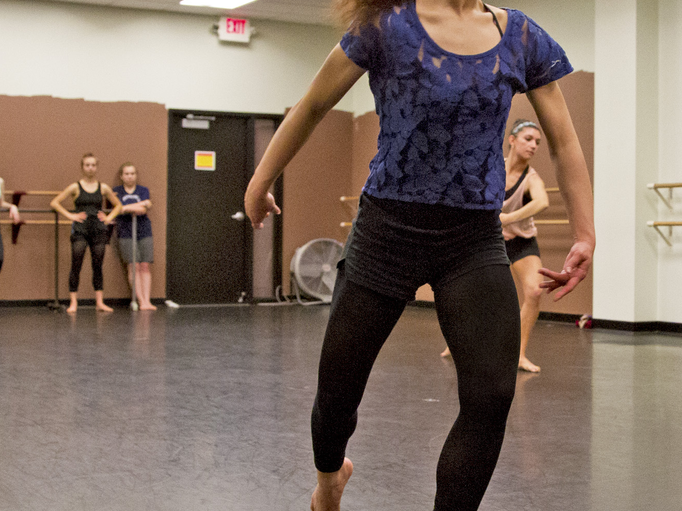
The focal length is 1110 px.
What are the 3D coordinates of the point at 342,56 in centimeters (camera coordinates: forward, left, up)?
(214, 0, 38)

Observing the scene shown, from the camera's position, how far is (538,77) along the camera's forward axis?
2.20 m

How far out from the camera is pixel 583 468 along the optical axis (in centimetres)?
347

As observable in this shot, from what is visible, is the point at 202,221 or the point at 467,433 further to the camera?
the point at 202,221

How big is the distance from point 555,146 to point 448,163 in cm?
29

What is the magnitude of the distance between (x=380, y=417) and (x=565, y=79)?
6.58 m

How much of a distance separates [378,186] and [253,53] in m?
11.1

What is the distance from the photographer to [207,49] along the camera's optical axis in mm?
12734

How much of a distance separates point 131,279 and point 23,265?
43.3 inches

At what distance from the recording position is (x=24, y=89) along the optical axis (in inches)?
469

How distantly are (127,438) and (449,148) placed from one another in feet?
7.76

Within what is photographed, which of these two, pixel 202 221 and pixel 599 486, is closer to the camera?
pixel 599 486

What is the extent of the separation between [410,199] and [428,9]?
372 mm

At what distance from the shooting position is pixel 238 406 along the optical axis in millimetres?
4791

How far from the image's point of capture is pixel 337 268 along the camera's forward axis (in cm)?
228

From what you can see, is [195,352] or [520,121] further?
[195,352]

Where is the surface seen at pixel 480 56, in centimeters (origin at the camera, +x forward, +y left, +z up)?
(210, -27, 38)

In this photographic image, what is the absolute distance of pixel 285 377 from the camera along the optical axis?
5.84m

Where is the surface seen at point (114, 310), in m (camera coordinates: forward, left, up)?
(11.56, 2.30, -0.56)

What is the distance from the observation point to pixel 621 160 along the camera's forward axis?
9172mm

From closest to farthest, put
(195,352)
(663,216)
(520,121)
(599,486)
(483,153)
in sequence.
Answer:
(483,153), (599,486), (520,121), (195,352), (663,216)

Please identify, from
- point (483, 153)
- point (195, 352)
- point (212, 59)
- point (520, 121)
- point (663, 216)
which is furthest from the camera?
point (212, 59)

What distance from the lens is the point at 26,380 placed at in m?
5.70
